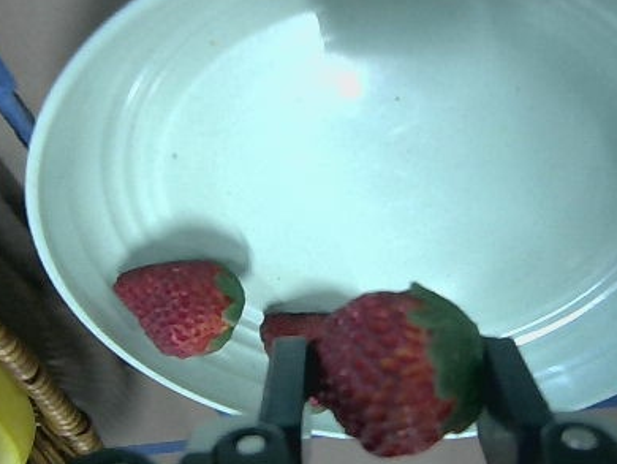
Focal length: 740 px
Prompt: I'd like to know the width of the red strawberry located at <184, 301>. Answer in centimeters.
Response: ~3.2cm

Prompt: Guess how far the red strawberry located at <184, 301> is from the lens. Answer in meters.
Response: ~0.217m

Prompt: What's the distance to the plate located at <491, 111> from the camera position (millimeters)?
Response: ~191mm

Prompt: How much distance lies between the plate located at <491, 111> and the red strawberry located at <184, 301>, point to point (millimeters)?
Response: ~103mm

